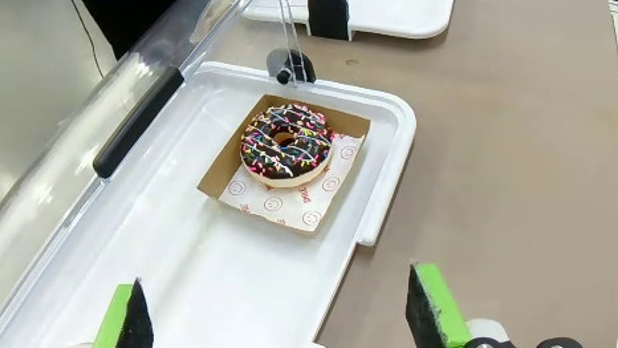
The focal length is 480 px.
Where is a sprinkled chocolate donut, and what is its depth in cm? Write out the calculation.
Position in the image: (285, 149)
Edges: (242, 145), (330, 145)
Size in pixels = 330 - 242 = 88 px
Physical size: about 8.9 cm
Distance from the camera = focal length * physical size / size in pixels = 480 * 8.9 / 88 = 48.5 cm
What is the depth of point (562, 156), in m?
0.45
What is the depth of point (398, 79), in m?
0.56
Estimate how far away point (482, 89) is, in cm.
52.6
